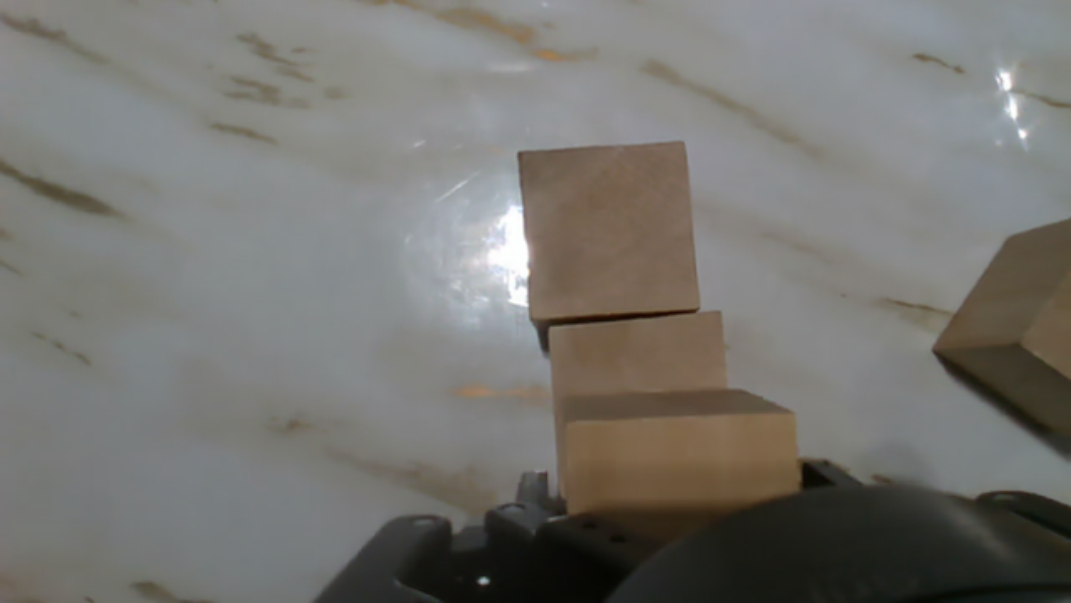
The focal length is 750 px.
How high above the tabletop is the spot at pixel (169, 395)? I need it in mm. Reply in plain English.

Measured up from the tabletop, the spot at pixel (169, 395) is at 0 mm.

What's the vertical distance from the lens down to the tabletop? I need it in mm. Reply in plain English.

The camera is 313 mm above the tabletop.

